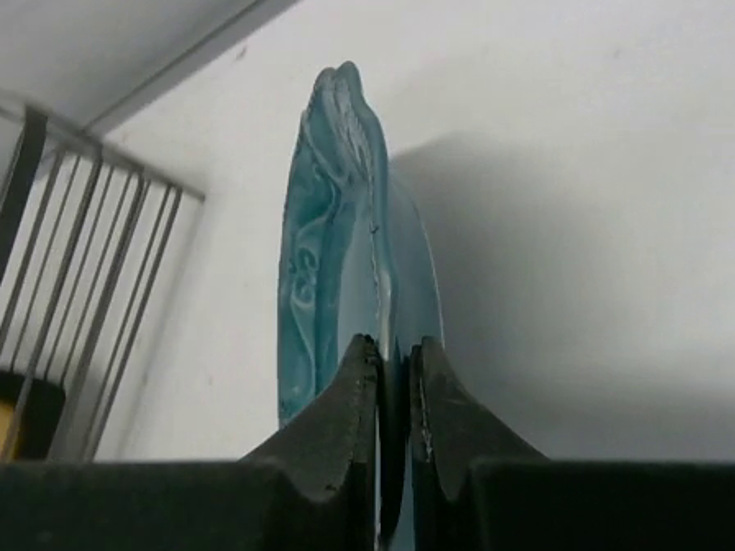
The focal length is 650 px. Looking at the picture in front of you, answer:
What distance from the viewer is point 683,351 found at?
7.73 inches

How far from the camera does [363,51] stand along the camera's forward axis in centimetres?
32.9

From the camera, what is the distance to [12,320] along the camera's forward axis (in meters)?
0.544

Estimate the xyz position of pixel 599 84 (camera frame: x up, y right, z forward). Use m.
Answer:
(0.071, 0.086, 0.233)

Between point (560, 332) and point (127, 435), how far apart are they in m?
0.294

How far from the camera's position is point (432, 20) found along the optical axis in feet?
0.982

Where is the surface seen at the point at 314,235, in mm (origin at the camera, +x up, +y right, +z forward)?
(12, -16, 194)

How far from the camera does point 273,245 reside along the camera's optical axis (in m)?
0.347

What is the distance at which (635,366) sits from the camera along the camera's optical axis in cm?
20.6

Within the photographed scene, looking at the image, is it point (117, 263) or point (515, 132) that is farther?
point (117, 263)

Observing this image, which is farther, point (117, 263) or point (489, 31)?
point (117, 263)

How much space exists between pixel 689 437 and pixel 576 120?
118 millimetres

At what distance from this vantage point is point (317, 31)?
35.9 cm

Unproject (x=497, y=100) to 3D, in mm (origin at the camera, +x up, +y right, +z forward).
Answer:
(73, 54, 264)

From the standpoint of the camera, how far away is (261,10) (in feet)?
1.341

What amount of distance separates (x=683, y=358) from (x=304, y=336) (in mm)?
117

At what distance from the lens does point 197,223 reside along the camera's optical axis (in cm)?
40.3

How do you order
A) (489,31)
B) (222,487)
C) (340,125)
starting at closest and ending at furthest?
(222,487)
(340,125)
(489,31)

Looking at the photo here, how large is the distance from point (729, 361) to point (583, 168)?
8.4 centimetres

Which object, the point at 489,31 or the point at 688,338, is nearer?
the point at 688,338

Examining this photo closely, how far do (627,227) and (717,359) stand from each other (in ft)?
0.172

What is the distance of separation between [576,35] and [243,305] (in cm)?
21.6

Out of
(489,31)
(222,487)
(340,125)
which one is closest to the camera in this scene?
(222,487)
